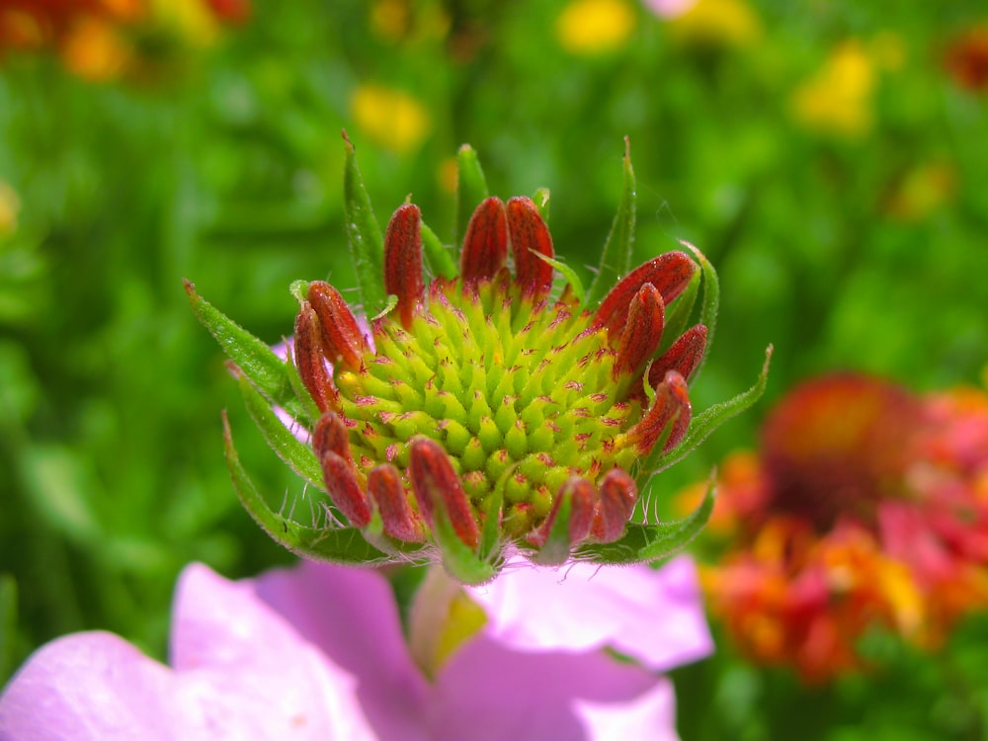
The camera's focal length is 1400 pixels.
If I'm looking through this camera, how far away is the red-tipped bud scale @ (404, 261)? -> 2.7 inches.
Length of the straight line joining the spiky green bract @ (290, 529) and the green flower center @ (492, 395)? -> 0.5 inches.
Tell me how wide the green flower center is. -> 0.6 inches.
